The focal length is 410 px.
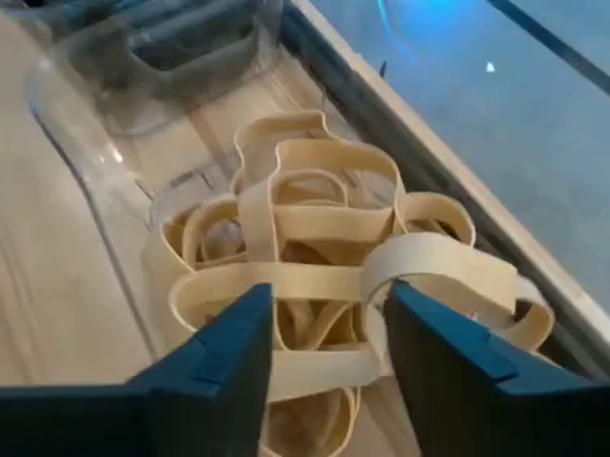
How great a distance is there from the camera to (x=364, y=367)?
0.488 feet

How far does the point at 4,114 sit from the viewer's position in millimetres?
298

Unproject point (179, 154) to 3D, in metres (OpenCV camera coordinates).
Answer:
(-0.085, -0.051, 0.279)

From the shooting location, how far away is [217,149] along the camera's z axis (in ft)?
0.92

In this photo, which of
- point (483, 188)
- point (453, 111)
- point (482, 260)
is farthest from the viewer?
point (453, 111)

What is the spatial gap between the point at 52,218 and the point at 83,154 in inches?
2.02

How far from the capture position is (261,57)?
31.5cm

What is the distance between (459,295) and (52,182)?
260 millimetres

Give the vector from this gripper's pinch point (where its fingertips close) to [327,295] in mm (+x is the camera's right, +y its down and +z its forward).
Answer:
(1, 10, 65)

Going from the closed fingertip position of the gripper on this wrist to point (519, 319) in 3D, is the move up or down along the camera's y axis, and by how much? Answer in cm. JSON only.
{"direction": "down", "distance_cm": 2.1}

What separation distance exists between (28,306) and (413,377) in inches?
9.23

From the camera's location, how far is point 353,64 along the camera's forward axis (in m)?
0.29

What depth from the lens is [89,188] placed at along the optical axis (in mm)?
268

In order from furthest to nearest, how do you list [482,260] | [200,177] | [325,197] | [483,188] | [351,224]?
[200,177]
[483,188]
[325,197]
[351,224]
[482,260]

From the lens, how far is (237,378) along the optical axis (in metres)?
0.06

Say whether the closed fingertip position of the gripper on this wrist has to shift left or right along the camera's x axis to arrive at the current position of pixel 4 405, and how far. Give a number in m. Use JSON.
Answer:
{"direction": "left", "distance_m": 0.033}

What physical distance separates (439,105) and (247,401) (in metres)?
0.34

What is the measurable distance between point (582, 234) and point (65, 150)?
0.38 metres

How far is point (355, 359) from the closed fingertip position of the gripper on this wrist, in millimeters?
50

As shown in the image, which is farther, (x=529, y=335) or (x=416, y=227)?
(x=416, y=227)

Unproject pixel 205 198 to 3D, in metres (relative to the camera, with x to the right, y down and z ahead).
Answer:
(-0.064, -0.019, 0.262)

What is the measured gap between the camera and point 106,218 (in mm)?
258

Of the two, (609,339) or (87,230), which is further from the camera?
(87,230)

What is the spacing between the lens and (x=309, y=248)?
19.2cm

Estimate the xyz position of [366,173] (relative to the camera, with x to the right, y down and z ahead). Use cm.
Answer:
(3.6, -3.2, 24.3)

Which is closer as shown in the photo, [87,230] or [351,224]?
[351,224]

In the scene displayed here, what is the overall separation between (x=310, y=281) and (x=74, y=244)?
0.16 m
